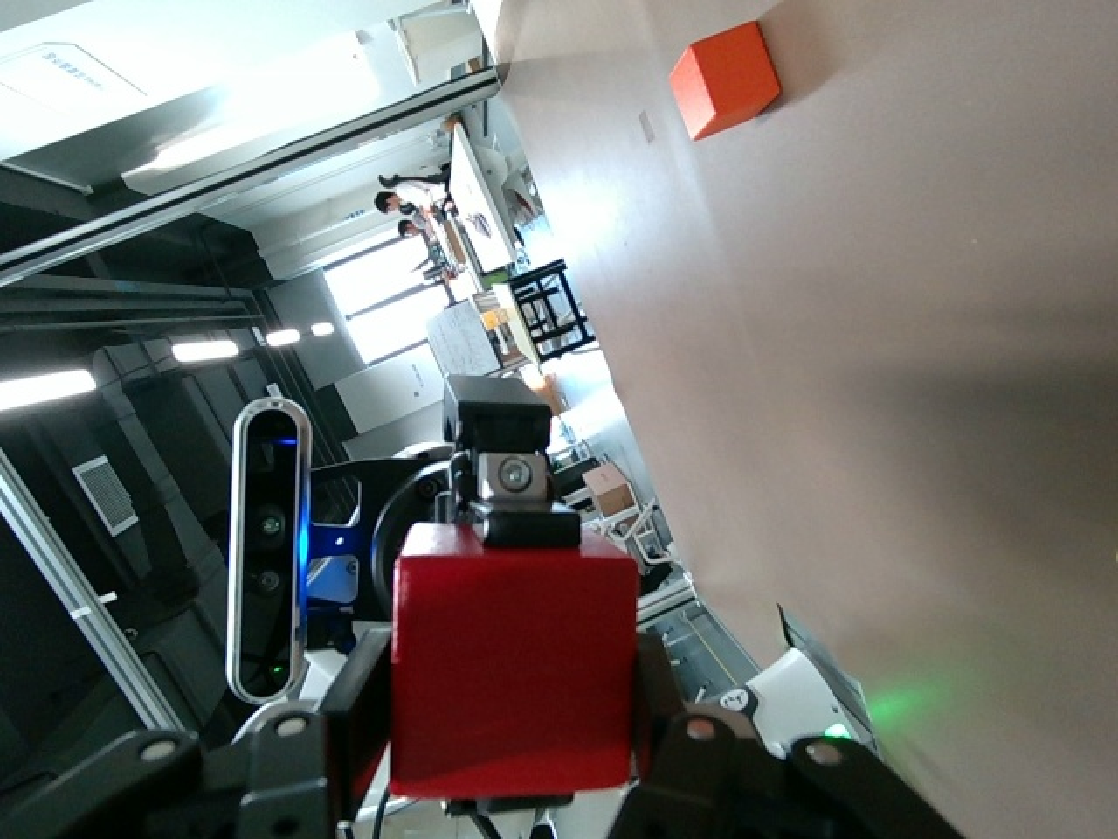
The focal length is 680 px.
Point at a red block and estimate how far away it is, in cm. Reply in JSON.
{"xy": [514, 638], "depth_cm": 13.7}
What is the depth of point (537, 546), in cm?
14.9
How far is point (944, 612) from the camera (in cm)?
50.0
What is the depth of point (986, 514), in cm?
40.6
